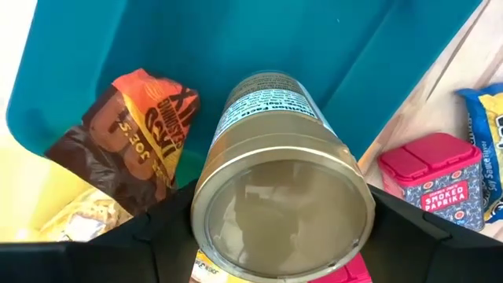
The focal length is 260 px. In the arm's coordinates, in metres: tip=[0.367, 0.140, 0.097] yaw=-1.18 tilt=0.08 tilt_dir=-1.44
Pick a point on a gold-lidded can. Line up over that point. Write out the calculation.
Gold-lidded can: pixel (284, 204)
Spot straight below the gripper: (277, 188)
Gap right in the image ≈ -0.003 m
Gap up in the image ≈ 0.012 m (measured parallel to the ground, though from here the point appears below the landing spot)
Image right, in the arm's axes = (cos(yaw), sin(yaw)) = (cos(-1.18), sin(-1.18)) = (0.381, -0.925)
Image up, in the arm's axes = (-sin(yaw), cos(yaw)) = (0.925, 0.381)
Move = gap right · image right + gap up · image up = -0.003 · (0.381, -0.925) + 0.012 · (0.925, 0.381) = (0.010, 0.007) m
New position = tip + move = (0.367, 0.140) + (0.010, 0.007) = (0.377, 0.147) m
Distance to move = √(0.010² + 0.007²) = 0.012 m
Lined up already (within 0.02 m)? 0.012 < 0.02, so yes
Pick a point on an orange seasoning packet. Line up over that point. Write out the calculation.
Orange seasoning packet: pixel (119, 149)
Spot straight below the gripper: (277, 188)
Gap right in the image ≈ -0.065 m
Gap up in the image ≈ 0.017 m
Image right, in the arm's axes = (cos(yaw), sin(yaw)) = (cos(-1.18), sin(-1.18)) = (0.381, -0.925)
Image up, in the arm's axes = (-sin(yaw), cos(yaw)) = (0.925, 0.381)
Move = gap right · image right + gap up · image up = -0.065 · (0.381, -0.925) + 0.017 · (0.925, 0.381) = (-0.009, 0.067) m
New position = tip + move = (0.367, 0.140) + (-0.009, 0.067) = (0.358, 0.207) m
Distance to move = √((-0.009)² + 0.067²) = 0.068 m
Lined up already (within 0.02 m)? 0.068 ≥ 0.02, so no
